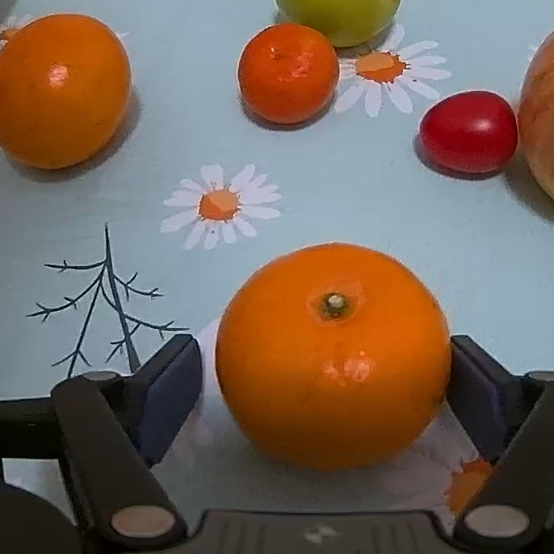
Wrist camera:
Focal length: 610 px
Input: Is the mandarin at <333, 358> narrow enough to grasp if the fingers open to 10 cm?
Output: Yes
Input: Which way along the image's horizontal axis does the cherry tomato at <468, 132> need to go to meet the mandarin? Reply with left or right.
Output: left
Input: Relative to the mandarin, is the cherry tomato at <468, 132> farther from or closer to the camera?
Output: farther
Input: In the frame, which way do you look from the cherry tomato at <468, 132> to find the mandarin: down or up?
Output: down
